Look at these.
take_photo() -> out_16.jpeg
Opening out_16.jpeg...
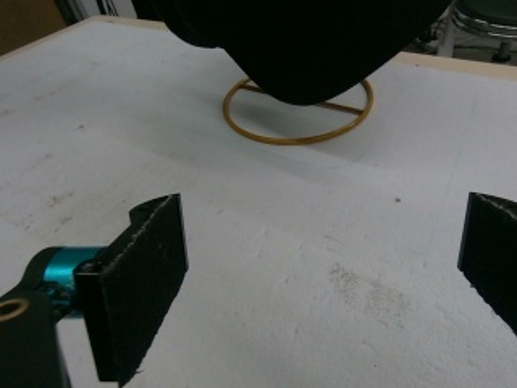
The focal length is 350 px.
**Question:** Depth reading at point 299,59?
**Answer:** 0.233 m

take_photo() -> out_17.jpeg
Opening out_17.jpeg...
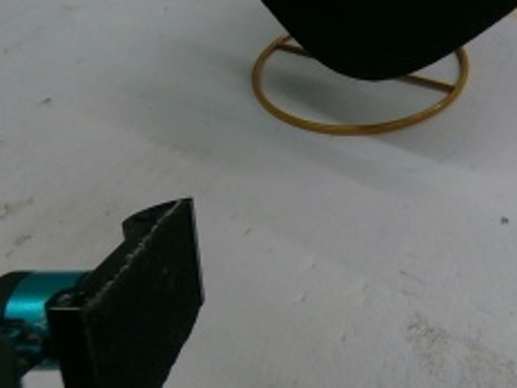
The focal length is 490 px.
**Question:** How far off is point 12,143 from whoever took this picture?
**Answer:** 0.364 m

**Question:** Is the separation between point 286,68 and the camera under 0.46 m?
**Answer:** Yes

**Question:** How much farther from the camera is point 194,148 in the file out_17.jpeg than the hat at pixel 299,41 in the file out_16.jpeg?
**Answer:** 0.096 m

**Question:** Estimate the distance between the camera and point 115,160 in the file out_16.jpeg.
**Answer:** 0.341 m

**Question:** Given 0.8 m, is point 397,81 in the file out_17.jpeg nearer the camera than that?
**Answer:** Yes

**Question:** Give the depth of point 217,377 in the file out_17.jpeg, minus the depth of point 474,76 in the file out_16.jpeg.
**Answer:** -0.145 m

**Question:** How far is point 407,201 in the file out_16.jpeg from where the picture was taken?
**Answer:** 0.249 m

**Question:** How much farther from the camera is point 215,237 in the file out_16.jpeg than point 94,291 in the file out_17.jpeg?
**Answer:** 0.185 m

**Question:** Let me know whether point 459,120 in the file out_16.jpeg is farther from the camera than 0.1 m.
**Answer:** Yes

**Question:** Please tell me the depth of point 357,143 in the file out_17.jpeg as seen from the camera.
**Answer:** 0.292 m

